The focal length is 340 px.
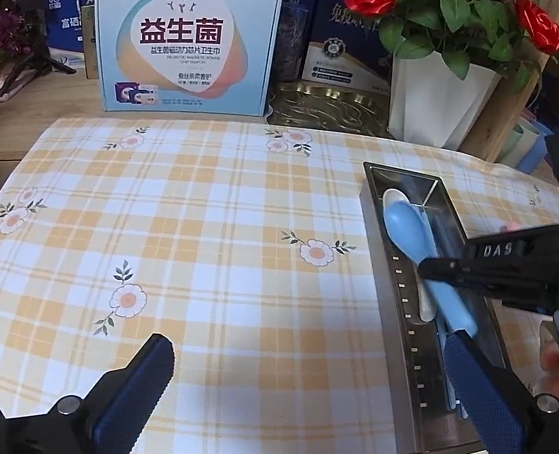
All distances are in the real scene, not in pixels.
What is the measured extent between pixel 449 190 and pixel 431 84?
0.149 m

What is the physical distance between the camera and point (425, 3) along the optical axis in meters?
0.292

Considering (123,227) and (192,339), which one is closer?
(192,339)

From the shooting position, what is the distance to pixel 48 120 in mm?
464

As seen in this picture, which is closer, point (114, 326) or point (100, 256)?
point (114, 326)

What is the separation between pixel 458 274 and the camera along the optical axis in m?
0.212

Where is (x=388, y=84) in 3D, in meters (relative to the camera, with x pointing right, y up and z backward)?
(0.228, 0.309, -0.648)

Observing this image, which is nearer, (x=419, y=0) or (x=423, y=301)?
(x=423, y=301)

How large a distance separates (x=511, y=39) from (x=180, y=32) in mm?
437

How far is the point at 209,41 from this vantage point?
0.421 meters

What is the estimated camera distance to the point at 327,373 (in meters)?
0.225

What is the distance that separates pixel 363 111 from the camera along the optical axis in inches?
23.11

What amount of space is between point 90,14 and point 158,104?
30.8 cm

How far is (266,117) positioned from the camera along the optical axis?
51.2 cm

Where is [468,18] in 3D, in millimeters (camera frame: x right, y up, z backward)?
(182, 211, -246)

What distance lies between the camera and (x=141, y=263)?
0.886 ft

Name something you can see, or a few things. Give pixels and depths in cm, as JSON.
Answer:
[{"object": "gold tray", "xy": [330, 108], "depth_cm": 57.8}, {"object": "white box", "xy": [192, 40], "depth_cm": 41.7}, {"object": "long steel tray", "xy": [404, 339], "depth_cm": 20.8}]

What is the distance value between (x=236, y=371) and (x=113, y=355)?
9.2cm
